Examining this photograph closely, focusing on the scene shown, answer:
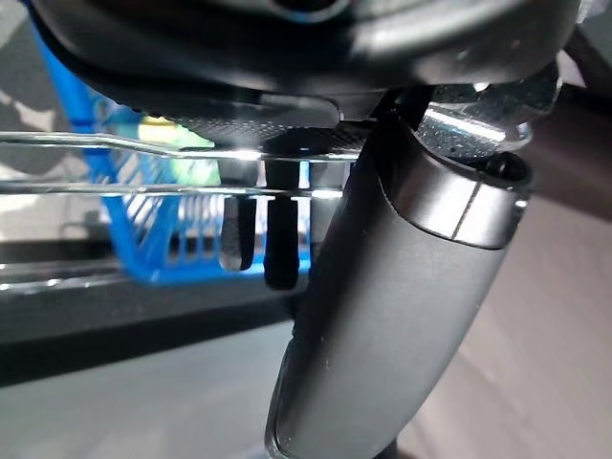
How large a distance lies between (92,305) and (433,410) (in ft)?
2.995

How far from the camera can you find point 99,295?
2.162ft

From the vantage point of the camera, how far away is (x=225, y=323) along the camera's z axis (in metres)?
0.918

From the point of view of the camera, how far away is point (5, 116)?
53.2 centimetres

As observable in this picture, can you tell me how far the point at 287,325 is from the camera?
1089mm

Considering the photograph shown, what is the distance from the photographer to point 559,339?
24.34 inches

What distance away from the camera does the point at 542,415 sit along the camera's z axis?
2.032ft

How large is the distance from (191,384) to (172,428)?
0.110 m

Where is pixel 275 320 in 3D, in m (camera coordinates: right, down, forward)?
(-0.129, 0.311, 1.038)

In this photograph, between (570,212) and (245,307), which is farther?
(245,307)

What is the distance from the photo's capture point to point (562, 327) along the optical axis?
61.7 centimetres

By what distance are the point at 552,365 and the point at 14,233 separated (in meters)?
1.134

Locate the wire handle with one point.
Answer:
[115,188]

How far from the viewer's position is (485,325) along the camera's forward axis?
2.354ft

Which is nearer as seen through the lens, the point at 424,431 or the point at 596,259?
the point at 596,259

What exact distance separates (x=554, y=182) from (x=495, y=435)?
0.616 metres

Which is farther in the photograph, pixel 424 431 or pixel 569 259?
pixel 424 431

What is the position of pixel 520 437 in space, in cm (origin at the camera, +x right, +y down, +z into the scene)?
(47.6, 48.5, 72.0)
